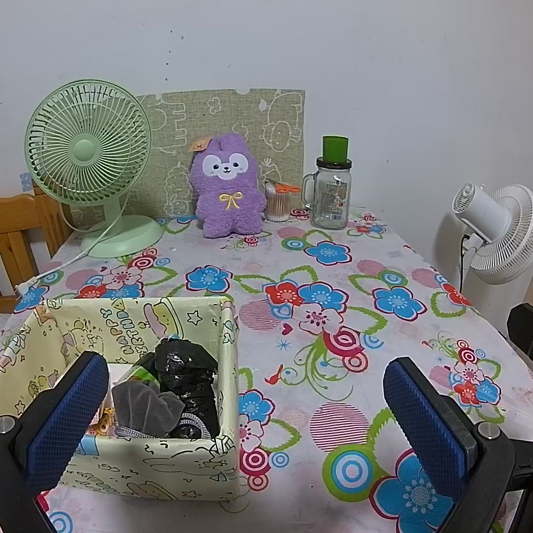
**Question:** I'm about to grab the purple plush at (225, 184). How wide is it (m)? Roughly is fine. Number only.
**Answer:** 0.13

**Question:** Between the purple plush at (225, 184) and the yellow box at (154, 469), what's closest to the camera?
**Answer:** yellow box

